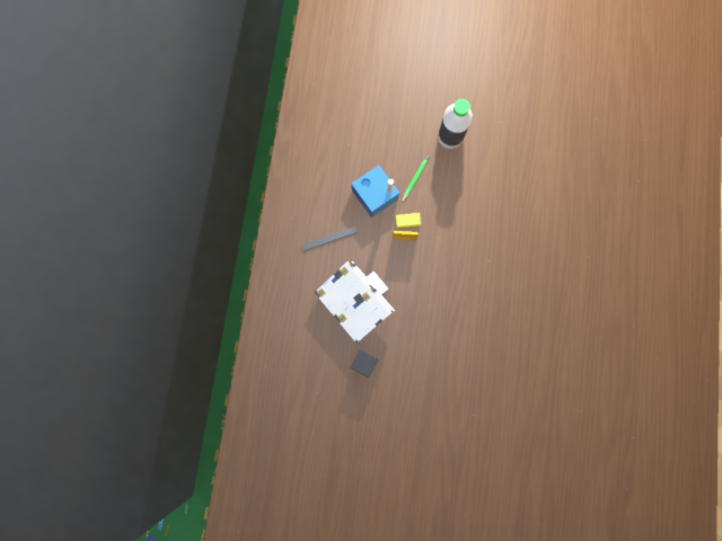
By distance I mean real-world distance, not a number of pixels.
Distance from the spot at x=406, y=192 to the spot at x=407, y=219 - 2.4 in
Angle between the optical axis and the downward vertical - 10°
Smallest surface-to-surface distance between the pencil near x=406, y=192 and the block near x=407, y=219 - 1.3 in
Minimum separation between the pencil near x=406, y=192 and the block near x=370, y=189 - 0.4 in
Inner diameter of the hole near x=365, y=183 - 0.8 in
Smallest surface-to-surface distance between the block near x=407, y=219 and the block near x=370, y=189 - 1.1 in
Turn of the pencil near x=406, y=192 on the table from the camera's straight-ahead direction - 31°
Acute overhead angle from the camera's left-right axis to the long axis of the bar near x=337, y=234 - 20°
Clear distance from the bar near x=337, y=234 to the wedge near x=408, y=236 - 3.0 in
